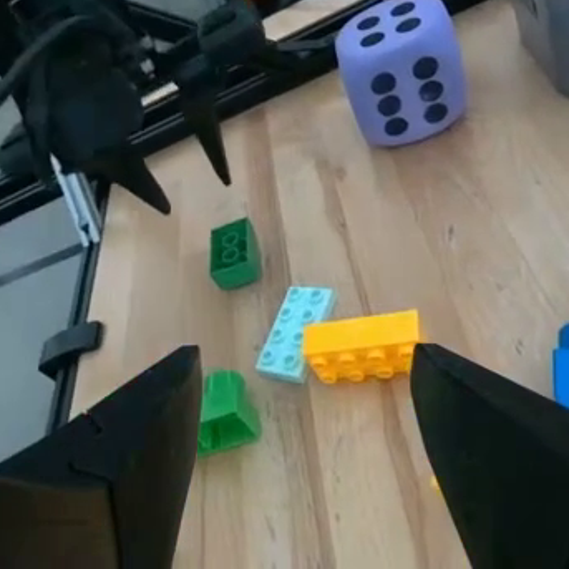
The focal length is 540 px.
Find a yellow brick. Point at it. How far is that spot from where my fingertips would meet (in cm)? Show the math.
Where the fingertips would meet: at (304, 364), depth: about 10.9 cm
Yellow brick: at (355, 347), depth: about 28.5 cm
Forward = object depth - fingertip depth = 28.5 - 10.9 = 17.6 cm
Right of the fingertips: about 4.4 cm
Down from the fingertips: about 2.1 cm
Total distance = sqrt(forward^2 + right^2 + down^2) = sqrt(17.6^2 + 4.4^2 + 2.1^2) = 18.3 cm
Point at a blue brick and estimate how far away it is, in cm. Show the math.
Pixel: (307, 304)
Opposite edges: (277, 378), (313, 287)
Size in pixels = sqrt((313 - 277)^2 + (378 - 287)^2) = 98 px
True size: about 6.4 cm
Distance from the camera = focal length * true size / size in pixels = 540 * 6.4 / 98 = 35.3 cm
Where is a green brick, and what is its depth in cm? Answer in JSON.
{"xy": [234, 243], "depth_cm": 39.4}
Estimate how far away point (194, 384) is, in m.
0.093
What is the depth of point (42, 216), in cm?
60.7
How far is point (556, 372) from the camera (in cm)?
23.2
